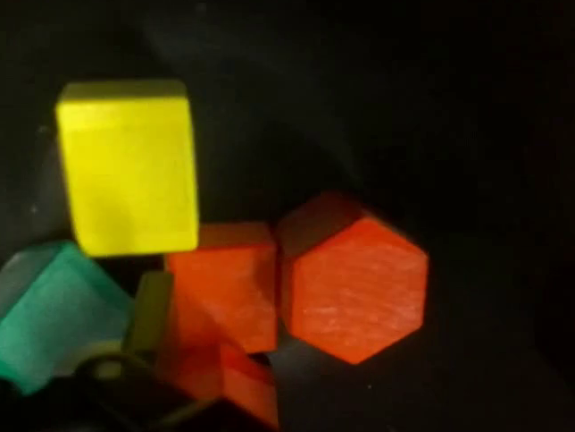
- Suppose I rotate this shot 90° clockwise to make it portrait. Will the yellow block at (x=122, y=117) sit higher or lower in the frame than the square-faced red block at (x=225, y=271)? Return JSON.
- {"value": "higher"}
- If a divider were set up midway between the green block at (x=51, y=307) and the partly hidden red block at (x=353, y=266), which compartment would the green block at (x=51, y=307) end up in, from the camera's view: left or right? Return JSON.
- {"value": "left"}
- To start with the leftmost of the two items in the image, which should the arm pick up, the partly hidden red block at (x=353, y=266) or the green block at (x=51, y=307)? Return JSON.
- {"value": "the green block"}
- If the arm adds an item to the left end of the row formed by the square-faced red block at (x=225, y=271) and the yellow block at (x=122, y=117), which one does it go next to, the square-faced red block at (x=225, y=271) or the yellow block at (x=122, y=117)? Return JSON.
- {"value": "the yellow block"}
